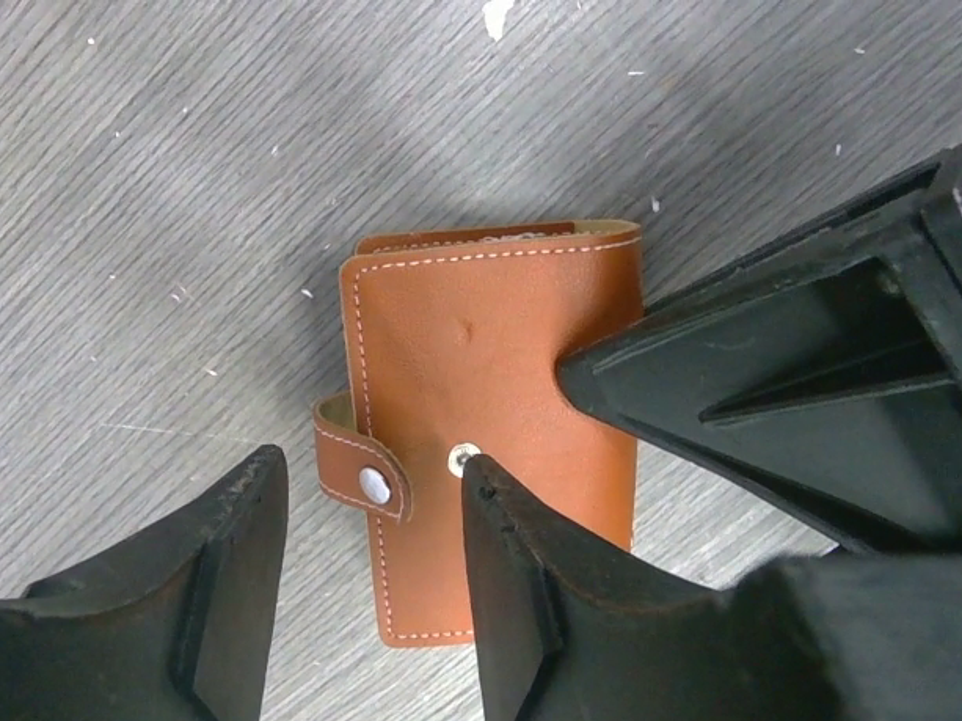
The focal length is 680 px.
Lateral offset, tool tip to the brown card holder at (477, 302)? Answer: right 2.4 centimetres
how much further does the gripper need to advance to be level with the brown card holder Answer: around 3.1 centimetres
